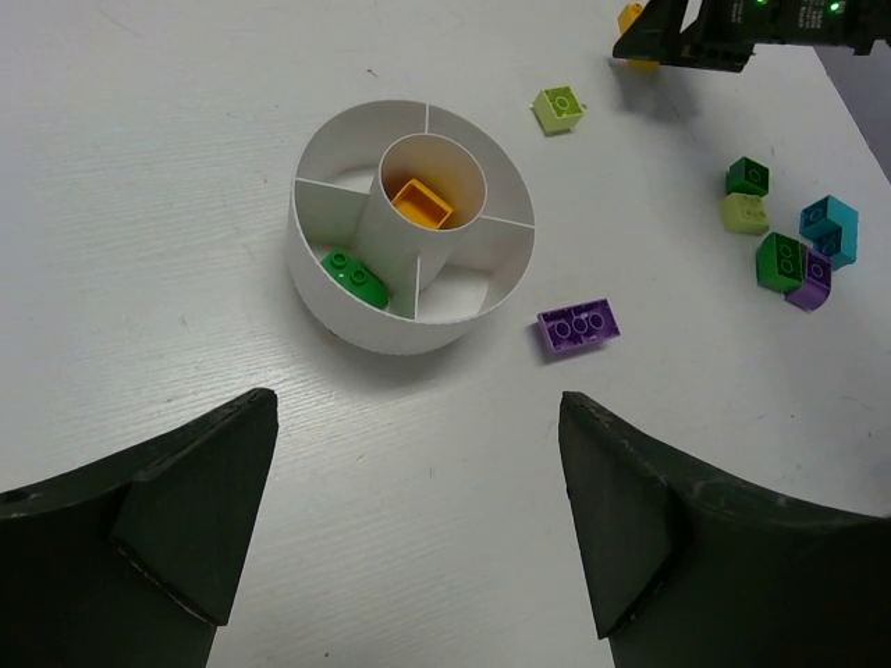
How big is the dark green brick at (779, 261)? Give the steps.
Real size ≈ 5.5 cm
Edge pixels: (779, 234), (779, 291)
Apparent size = 291 − 234 = 57 px
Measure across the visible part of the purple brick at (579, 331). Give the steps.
Real size ≈ 3.3 cm
Edge pixels: (574, 306), (583, 347)
Apparent size = √((583 − 574)² + (347 − 306)²) = 42 px
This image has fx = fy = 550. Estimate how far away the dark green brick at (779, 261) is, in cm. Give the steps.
Distance from the camera = focal length × real size ÷ apparent size = 550 × 5.5 ÷ 57 = 53.1 cm
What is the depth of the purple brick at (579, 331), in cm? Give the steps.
Distance from the camera = focal length × real size ÷ apparent size = 550 × 3.3 ÷ 42 = 43.2 cm
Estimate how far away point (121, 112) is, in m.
0.38
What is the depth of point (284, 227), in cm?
39.1
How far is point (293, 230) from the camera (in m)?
0.31
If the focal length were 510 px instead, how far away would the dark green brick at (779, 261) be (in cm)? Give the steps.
Distance from the camera = focal length × real size ÷ apparent size = 510 × 5.5 ÷ 57 = 49.2 cm
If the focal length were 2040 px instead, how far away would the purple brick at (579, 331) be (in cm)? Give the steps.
Distance from the camera = focal length × real size ÷ apparent size = 2040 × 3.3 ÷ 42 = 160.3 cm
